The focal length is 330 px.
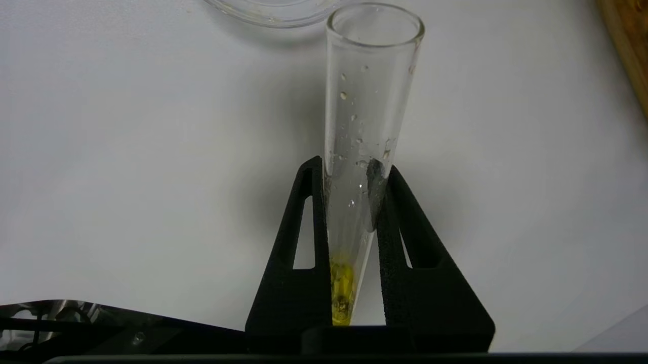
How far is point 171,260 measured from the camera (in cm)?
22.6

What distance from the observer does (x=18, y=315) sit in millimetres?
243

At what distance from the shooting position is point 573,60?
218mm

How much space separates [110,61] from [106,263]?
0.441ft

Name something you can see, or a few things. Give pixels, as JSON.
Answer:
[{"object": "yellow tube", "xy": [362, 151]}, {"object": "dish", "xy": [273, 9]}]

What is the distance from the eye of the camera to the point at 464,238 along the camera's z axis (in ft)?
0.989

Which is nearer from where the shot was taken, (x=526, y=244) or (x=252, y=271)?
(x=252, y=271)

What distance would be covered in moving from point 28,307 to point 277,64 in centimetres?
25.1

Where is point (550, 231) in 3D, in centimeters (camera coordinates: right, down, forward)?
(23.5, 5.3, 33.2)

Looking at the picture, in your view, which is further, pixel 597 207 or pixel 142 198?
pixel 597 207

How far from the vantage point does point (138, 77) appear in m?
0.159

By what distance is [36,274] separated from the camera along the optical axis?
0.206m

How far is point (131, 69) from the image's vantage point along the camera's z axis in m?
0.157

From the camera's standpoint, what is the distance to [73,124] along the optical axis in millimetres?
163

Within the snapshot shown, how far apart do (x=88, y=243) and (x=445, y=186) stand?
9.89 inches

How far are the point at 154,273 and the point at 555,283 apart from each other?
451mm

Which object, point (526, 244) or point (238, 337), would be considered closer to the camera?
point (526, 244)

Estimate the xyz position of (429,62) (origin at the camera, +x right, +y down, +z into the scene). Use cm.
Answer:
(6.4, -6.9, 19.4)
